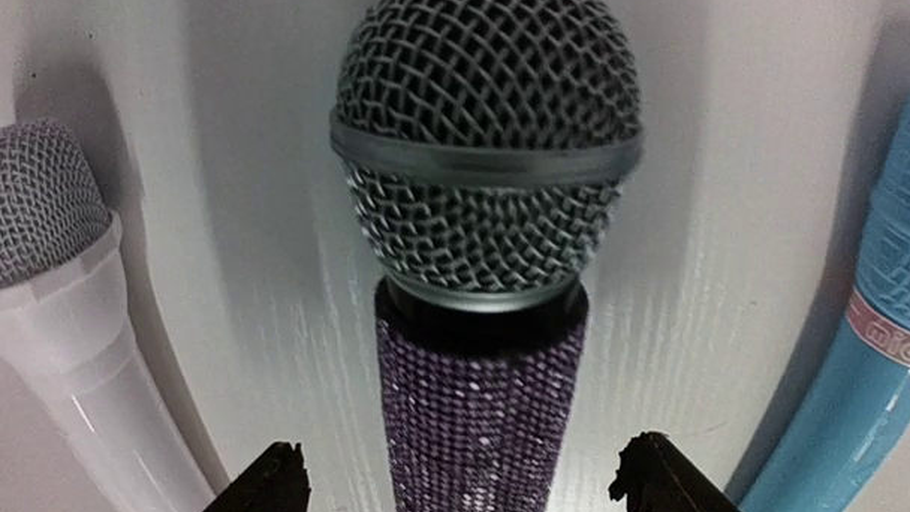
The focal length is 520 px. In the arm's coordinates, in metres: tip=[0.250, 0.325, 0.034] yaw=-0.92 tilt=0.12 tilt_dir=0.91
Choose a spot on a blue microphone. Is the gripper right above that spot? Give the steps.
Blue microphone: at (895, 342)
Spot straight below the gripper: (465, 471)
Offset right in the picture: about 0.107 m
Offset up in the picture: about 0.017 m
Picture right, in the arm's axes = (cos(yaw), sin(yaw)) = (cos(-0.92), sin(-0.92)) = (0.606, -0.796)
Picture up, in the arm's axes = (-sin(yaw), cos(yaw)) = (0.796, 0.606)
Move = offset right * picture right + offset up * picture up = 0.107 * (0.606, -0.796) + 0.017 * (0.796, 0.606) = (0.078, -0.075) m
Goal = tip + move = (0.250, 0.325) + (0.078, -0.075) = (0.328, 0.250) m
Distance to move = sqrt(0.078^2 + (-0.075)^2) = 0.108 m
Lined up (within 0.02 m)? 0.108 >= 0.02, so no
